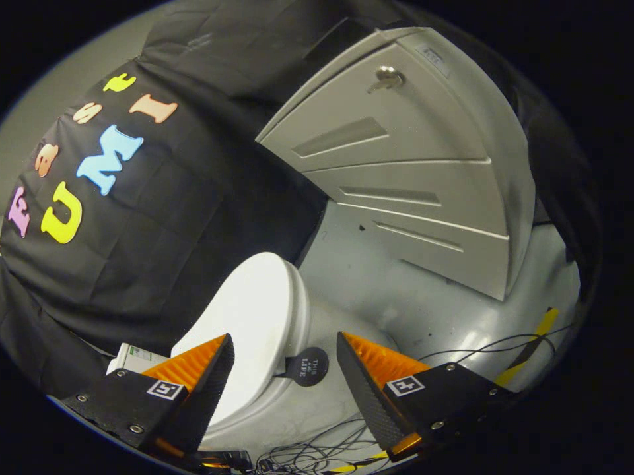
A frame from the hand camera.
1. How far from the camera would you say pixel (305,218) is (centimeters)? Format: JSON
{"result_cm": 128.1}
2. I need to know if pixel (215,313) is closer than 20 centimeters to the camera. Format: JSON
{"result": false}
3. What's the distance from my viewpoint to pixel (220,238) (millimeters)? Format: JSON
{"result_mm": 1010}
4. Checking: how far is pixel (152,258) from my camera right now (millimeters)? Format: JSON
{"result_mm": 811}
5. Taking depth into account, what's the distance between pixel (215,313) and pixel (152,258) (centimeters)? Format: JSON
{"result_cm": 70.2}
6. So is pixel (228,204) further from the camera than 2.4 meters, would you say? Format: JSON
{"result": false}
